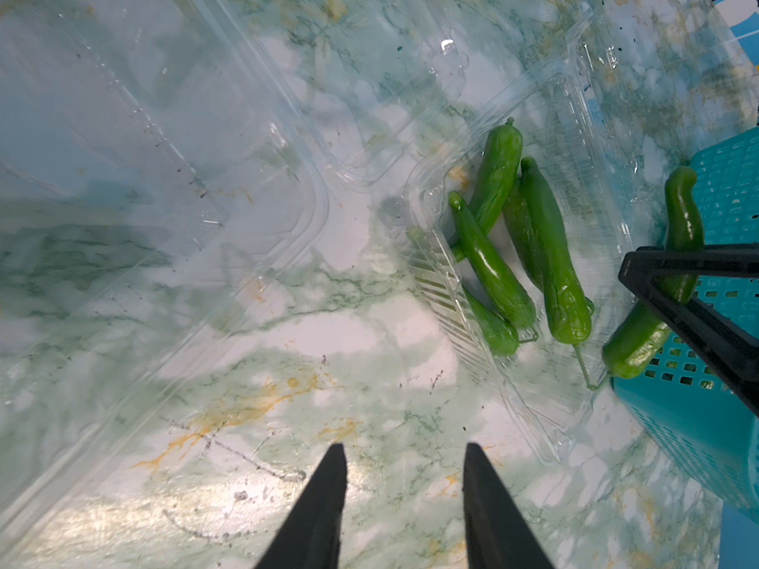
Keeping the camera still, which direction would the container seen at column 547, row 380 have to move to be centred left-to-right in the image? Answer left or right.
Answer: Left
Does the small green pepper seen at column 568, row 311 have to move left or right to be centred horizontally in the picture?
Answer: Left
